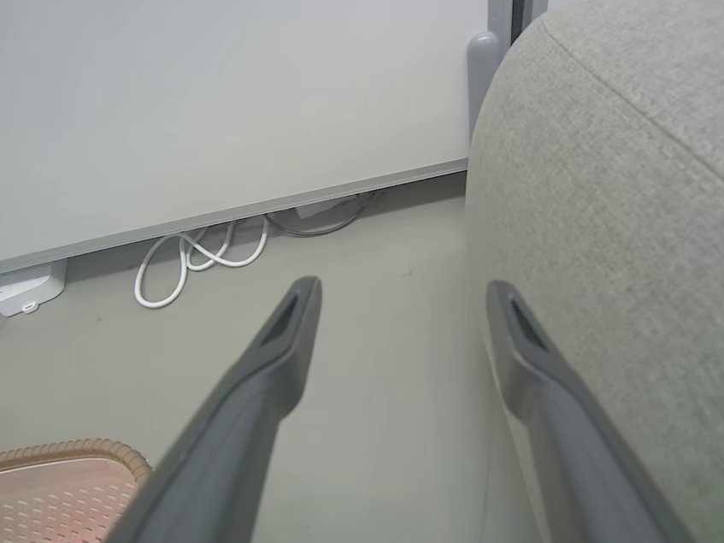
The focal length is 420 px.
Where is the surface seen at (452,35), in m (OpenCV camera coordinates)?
(0.103, -0.270, 0.464)

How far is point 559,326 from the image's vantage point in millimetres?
158

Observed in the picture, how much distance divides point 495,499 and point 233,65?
0.51 metres

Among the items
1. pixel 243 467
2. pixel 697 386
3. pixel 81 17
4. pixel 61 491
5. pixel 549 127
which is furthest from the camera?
pixel 81 17

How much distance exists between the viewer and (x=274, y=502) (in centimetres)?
39.3

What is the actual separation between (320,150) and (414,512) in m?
0.42

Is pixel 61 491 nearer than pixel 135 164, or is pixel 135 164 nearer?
pixel 61 491

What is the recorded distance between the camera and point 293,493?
39.4 cm

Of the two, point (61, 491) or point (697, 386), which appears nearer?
point (697, 386)

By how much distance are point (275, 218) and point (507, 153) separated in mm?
524

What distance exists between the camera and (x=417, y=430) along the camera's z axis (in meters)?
0.41

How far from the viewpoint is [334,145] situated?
1.790 ft

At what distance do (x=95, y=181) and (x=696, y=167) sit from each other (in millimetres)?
618

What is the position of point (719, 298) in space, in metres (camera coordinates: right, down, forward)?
(0.087, 0.007, 0.092)

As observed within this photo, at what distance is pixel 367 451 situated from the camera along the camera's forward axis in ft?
1.33

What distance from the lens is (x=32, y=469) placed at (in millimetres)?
305

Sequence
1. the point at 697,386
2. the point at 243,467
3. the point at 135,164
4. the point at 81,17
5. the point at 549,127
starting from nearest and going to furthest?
the point at 243,467, the point at 697,386, the point at 549,127, the point at 81,17, the point at 135,164

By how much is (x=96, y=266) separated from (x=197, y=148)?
0.32 m

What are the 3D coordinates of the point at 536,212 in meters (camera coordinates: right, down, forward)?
(0.077, -0.026, 0.177)

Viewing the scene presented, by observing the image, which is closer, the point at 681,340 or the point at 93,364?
the point at 681,340

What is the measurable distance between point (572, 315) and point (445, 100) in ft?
1.44

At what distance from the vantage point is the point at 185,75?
471 millimetres

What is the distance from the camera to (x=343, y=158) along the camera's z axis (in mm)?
559
